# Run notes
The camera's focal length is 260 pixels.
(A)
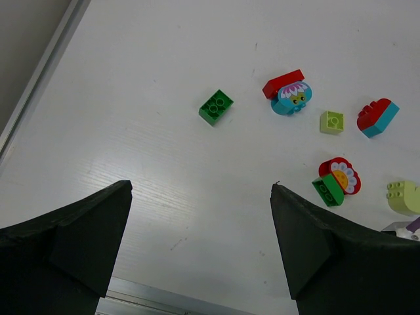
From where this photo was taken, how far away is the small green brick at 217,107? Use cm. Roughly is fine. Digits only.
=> 40
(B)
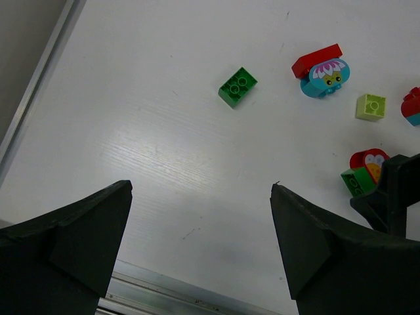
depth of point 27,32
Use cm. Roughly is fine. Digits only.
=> 38
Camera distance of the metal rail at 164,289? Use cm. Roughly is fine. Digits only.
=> 35
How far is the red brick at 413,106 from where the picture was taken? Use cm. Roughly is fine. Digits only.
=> 38
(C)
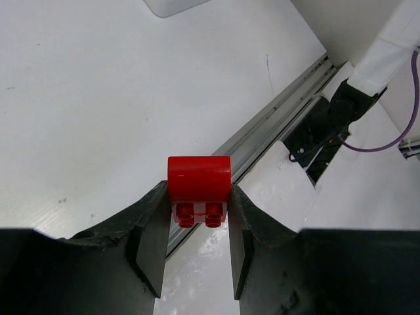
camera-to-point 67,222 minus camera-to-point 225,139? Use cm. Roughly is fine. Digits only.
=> -14
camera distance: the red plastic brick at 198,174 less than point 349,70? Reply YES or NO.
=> YES
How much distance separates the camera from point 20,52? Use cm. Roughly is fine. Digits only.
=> 34
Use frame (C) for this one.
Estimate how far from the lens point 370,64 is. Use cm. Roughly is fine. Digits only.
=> 40
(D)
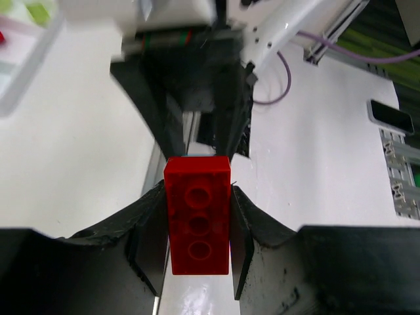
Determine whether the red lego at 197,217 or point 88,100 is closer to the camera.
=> red lego at 197,217
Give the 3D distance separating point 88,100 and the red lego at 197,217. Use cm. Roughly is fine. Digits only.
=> 45
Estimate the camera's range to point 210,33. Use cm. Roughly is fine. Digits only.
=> 15
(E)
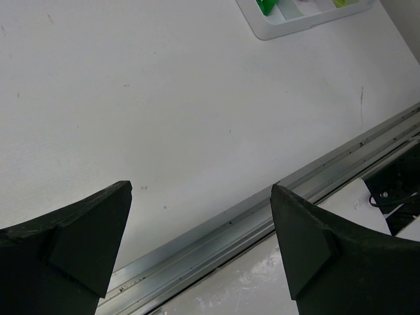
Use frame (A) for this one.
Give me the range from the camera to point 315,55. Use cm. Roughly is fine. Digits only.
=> 48
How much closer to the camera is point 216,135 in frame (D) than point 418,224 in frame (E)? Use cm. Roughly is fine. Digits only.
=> 30
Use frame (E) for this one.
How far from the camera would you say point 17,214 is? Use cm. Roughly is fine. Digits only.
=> 31
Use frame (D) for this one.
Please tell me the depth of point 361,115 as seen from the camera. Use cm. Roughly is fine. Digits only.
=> 70
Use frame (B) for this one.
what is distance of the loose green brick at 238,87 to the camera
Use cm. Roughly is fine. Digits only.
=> 36
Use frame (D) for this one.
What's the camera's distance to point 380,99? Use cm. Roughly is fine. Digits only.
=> 76
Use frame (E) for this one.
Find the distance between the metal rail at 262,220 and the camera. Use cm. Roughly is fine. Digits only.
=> 41
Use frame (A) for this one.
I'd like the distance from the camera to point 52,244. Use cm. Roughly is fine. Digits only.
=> 8
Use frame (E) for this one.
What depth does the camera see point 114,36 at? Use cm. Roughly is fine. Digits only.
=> 41
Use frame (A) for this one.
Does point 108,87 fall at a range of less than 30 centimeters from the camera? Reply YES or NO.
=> NO
